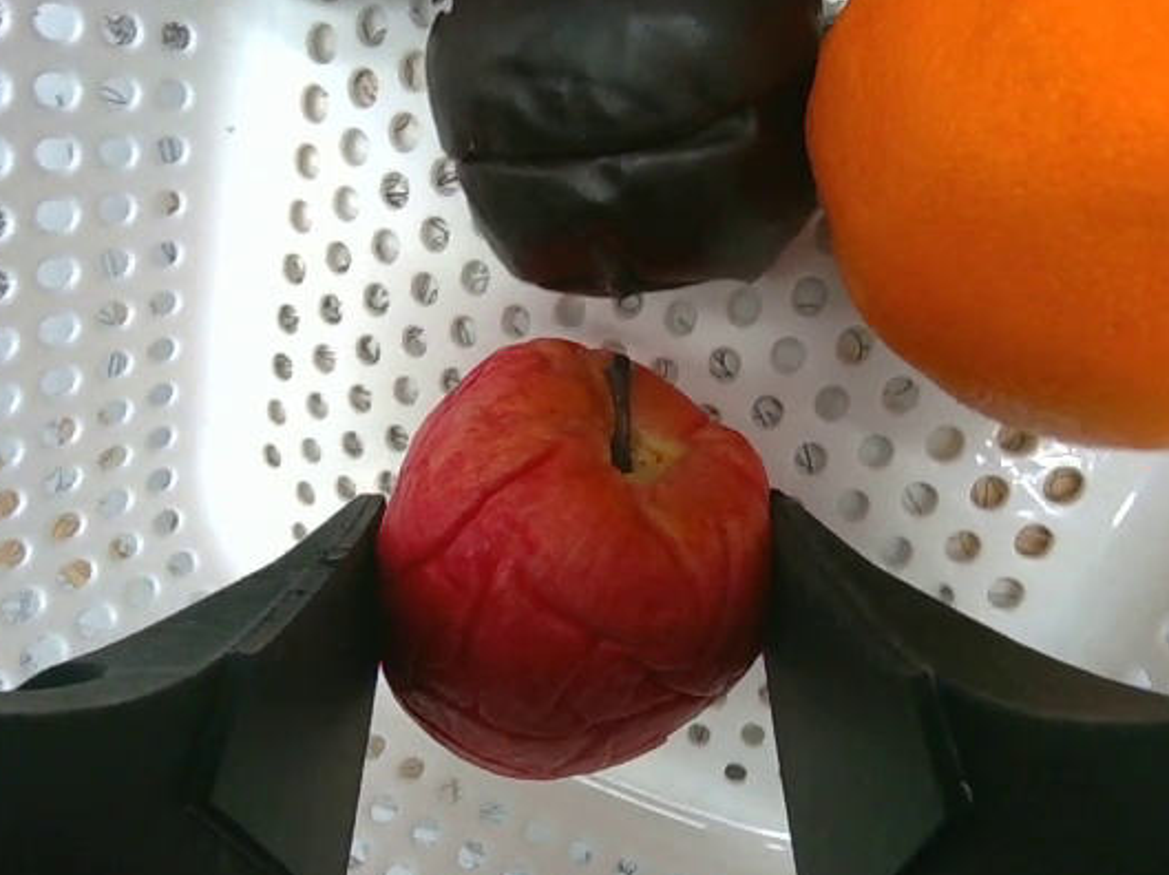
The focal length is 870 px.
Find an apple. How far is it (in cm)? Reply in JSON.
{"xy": [575, 573], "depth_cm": 10.9}
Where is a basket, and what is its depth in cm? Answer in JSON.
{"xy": [56, 306], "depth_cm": 16.6}
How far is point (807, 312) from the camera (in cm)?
15.8
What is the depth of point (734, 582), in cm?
11.9
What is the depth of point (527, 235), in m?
0.121
